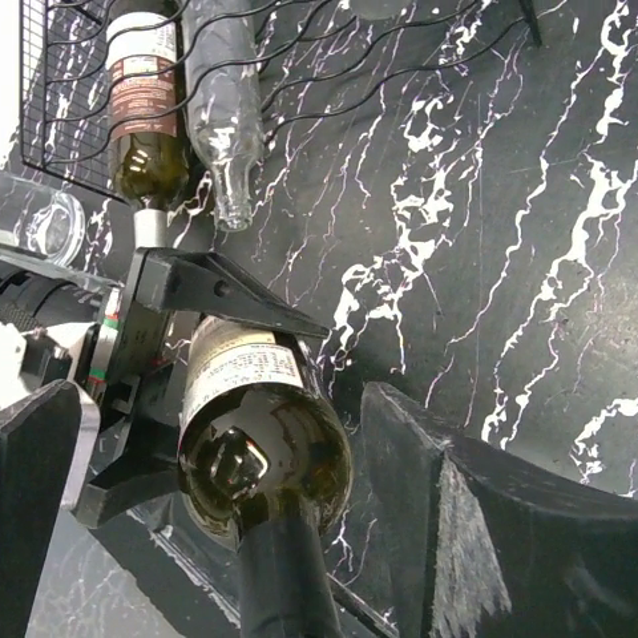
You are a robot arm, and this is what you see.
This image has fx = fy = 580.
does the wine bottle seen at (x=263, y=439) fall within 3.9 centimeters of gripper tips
No.
